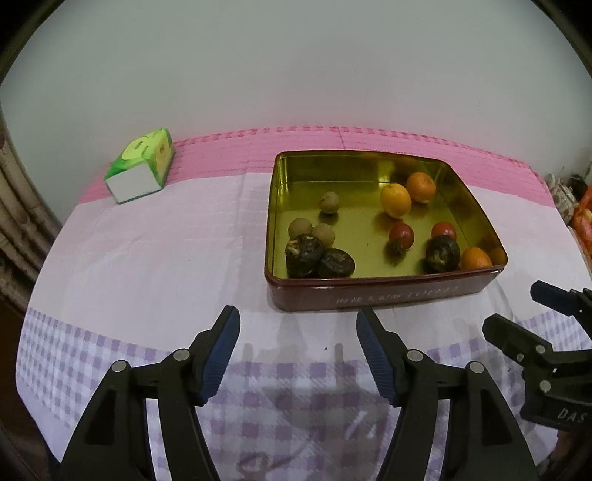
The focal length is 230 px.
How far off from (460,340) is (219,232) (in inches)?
11.01

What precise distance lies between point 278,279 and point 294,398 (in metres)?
0.094

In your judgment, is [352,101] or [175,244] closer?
[175,244]

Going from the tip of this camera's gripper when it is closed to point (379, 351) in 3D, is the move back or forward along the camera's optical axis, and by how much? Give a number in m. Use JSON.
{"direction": "back", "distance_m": 0.048}

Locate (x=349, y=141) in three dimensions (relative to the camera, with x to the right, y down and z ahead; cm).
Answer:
(9.3, -19.4, 36.6)

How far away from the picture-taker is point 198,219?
0.263 metres

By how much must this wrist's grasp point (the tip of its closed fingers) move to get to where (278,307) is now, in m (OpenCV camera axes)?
(-0.016, 0.015, 0.064)

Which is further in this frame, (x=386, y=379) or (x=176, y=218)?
(x=176, y=218)

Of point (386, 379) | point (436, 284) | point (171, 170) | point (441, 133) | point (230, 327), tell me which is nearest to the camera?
point (386, 379)

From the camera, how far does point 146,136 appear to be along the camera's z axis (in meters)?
0.310

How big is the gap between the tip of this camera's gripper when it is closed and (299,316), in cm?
6.3

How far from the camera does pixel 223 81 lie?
0.321 metres

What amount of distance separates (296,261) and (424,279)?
10.4 cm

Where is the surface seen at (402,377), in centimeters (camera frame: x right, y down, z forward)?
(3.7, 4.5, 6.5)

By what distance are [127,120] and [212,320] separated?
19.52 inches

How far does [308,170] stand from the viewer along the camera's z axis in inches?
10.90

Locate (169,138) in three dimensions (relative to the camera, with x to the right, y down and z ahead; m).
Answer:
(-0.243, -0.212, 0.346)

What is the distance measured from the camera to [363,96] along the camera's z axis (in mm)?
346

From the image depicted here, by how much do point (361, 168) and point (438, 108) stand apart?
28.9cm

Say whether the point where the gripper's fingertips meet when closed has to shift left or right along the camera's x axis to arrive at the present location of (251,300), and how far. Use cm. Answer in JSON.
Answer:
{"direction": "left", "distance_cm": 4.1}

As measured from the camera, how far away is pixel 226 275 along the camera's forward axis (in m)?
0.215

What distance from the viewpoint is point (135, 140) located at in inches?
12.09

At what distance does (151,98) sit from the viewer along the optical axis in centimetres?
31.9

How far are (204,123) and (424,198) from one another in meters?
0.423

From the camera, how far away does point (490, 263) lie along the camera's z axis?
0.172m

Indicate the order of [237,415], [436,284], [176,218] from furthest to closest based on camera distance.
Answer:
[176,218] > [436,284] > [237,415]

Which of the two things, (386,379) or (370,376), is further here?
(370,376)
